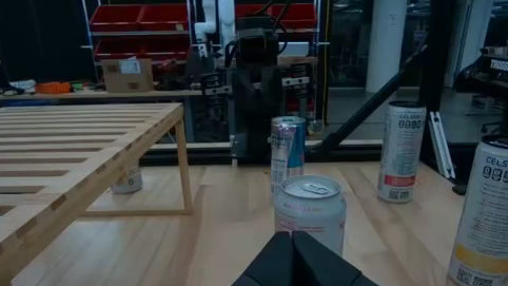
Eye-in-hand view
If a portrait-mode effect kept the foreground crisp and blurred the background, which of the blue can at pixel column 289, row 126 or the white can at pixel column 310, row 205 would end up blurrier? the blue can
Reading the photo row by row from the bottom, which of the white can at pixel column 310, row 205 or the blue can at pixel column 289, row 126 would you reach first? the white can
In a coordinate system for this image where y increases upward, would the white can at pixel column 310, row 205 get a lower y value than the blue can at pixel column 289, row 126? yes
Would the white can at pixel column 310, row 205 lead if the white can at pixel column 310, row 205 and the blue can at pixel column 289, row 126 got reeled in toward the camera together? yes
